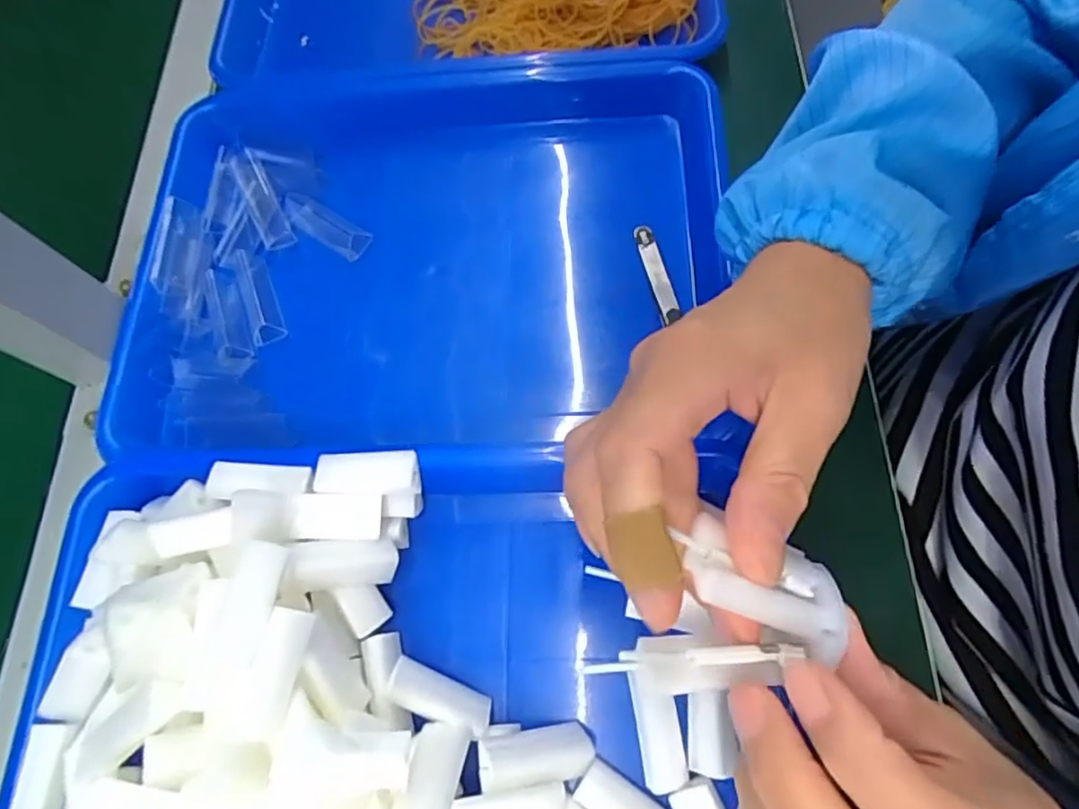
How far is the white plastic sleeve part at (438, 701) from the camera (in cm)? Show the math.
Opposite edges: (391, 675), (489, 724)
Real size ≈ 4.7 cm
Apparent size = √((489 − 391)² + (724 − 675)²) = 110 px
Focal length ≈ 610 px
Depth = focal length × real size / apparent size = 610 × 4.7 / 110 = 26.1 cm
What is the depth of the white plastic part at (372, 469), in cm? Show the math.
Opposite edges: (314, 477), (419, 471)
Real size ≈ 4.8 cm
Apparent size = √((419 − 314)² + (477 − 471)²) = 105 px
Depth = focal length × real size / apparent size = 610 × 4.8 / 105 = 27.9 cm
